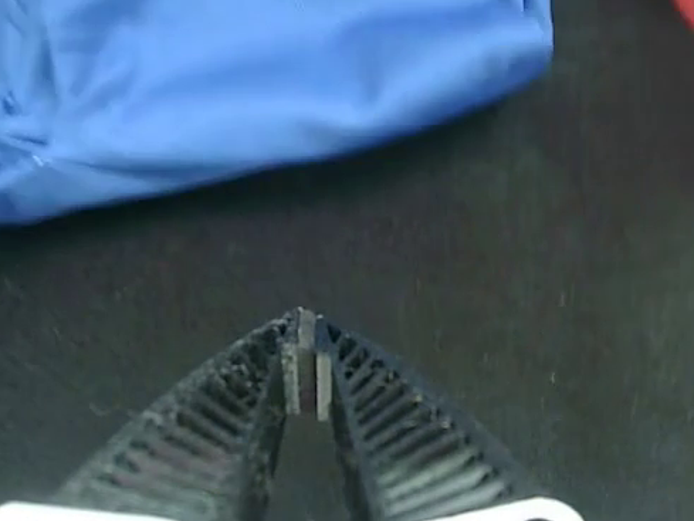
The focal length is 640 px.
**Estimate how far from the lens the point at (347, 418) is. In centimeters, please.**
Roughly 10.0 cm

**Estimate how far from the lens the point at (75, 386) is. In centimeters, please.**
Roughly 21.2 cm

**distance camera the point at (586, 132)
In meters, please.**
Roughly 0.198 m

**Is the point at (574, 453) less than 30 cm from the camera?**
Yes

